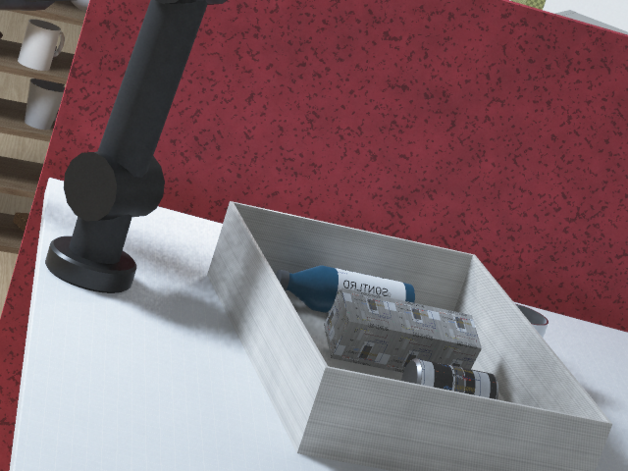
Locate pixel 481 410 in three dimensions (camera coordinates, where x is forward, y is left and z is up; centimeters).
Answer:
(281.7, -21.2, -22.2)

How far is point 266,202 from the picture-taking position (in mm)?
3665

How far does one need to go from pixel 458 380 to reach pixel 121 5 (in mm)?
912

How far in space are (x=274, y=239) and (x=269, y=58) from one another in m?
0.396

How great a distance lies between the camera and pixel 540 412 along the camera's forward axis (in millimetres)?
2838

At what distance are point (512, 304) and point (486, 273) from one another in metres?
0.126

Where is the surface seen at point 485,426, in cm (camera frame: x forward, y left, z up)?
(282.6, -21.7, -24.2)

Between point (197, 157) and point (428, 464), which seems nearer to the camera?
point (428, 464)

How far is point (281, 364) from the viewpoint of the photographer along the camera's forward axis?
9.538ft

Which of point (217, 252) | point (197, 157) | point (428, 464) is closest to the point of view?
point (428, 464)

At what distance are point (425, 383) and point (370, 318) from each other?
6.04 inches

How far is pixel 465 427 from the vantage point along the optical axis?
282.0 centimetres

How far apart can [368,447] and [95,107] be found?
1.016 metres

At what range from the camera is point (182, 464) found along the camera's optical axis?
2.638m

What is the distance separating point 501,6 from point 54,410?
4.089 feet

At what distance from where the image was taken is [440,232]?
3705mm

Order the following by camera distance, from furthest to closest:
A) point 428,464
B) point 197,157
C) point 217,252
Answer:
point 197,157 → point 217,252 → point 428,464

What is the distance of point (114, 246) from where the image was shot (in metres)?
3.118

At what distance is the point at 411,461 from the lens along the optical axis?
2.820 m

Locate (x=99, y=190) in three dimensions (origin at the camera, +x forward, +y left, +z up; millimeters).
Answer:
(3068, 295, 62)

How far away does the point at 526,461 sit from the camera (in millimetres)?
2859

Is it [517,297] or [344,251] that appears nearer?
[344,251]
